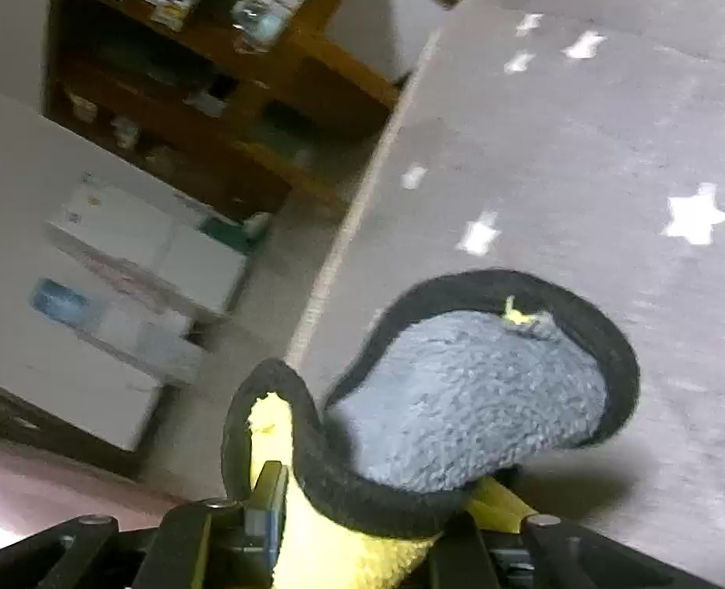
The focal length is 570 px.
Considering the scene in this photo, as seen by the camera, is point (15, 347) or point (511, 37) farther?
point (15, 347)

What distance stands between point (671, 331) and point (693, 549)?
7.0cm

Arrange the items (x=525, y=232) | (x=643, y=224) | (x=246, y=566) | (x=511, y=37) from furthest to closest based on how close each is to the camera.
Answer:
1. (x=511, y=37)
2. (x=525, y=232)
3. (x=643, y=224)
4. (x=246, y=566)

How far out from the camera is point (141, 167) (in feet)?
15.535

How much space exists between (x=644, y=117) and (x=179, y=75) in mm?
4643

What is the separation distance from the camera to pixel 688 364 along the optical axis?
0.505 feet

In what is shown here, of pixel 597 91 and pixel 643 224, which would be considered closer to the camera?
pixel 643 224

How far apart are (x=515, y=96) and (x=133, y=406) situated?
4.769 metres

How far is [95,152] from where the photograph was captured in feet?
14.984

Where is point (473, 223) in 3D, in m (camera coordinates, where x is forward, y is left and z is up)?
(0.309, -0.060, 0.039)

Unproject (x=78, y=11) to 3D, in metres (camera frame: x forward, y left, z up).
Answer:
(3.356, 1.918, 2.042)

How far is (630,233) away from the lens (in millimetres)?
203

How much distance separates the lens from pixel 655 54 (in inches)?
9.20

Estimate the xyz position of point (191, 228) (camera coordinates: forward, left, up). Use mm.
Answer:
(4564, 1377, 553)

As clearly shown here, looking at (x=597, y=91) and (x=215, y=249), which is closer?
(x=597, y=91)

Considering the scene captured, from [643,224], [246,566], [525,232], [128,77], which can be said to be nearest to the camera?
[246,566]

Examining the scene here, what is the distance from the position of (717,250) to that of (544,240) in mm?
92

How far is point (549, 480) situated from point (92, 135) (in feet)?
17.087

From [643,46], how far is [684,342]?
0.167 m

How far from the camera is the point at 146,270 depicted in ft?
14.108

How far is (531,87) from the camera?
12.85 inches

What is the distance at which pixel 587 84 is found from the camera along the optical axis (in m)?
0.275

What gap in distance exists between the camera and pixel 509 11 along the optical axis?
0.421 metres
